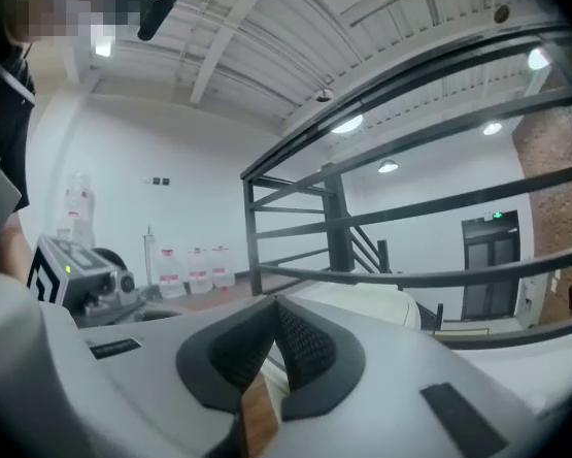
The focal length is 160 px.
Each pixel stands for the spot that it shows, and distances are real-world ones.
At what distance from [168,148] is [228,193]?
1.18 m

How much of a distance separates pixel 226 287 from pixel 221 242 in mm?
639

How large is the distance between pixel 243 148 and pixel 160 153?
144.0cm

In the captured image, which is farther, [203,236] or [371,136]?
[371,136]

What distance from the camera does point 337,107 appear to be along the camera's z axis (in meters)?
0.46

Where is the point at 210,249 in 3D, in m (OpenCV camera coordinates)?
(-1.057, 0.296, 2.061)

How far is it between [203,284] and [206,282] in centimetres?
4.8

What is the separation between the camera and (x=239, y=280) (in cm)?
226.8

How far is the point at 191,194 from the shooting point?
1992mm

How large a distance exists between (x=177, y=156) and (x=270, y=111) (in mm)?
2201

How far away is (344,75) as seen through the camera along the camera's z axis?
1980mm

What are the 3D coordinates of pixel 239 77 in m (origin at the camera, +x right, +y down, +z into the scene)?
(-0.768, -2.560, 1.895)

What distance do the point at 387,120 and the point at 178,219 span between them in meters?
5.31

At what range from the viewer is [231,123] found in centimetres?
247.7

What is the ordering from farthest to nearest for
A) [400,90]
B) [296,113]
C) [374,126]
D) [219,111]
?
1. [374,126]
2. [296,113]
3. [219,111]
4. [400,90]

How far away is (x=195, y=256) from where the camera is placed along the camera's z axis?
1.85m

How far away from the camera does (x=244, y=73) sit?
186.3cm

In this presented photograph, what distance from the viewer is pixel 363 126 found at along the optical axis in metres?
3.60

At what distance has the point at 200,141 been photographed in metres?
2.11

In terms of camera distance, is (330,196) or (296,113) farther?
(296,113)

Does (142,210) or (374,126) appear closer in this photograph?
(142,210)

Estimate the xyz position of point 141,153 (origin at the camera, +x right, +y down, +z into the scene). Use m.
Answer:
(-2.051, -1.044, 1.552)

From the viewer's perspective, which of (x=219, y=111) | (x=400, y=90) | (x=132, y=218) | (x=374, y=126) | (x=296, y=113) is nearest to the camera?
(x=400, y=90)
